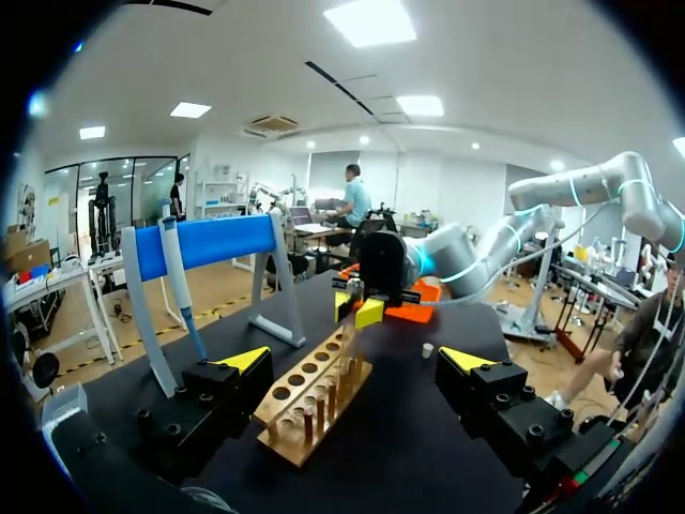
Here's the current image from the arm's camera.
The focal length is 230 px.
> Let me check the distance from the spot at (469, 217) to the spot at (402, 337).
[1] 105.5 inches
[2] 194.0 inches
2
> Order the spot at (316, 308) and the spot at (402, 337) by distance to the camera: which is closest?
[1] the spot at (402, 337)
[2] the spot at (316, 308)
1
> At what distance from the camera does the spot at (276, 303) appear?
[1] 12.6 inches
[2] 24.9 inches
2
